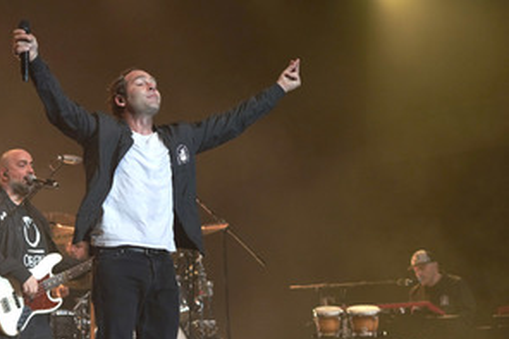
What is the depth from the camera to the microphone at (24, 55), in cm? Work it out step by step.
Opposite edges: (24, 20), (26, 82)
Physical size across the view: about 26.2 cm
Size in pixels = sqrt((26 - 24)^2 + (82 - 20)^2) = 62 px
Focal length: about 1500 px
Depth = focal length * physical size / size in pixels = 1500 * 26.2 / 62 = 633.9 cm
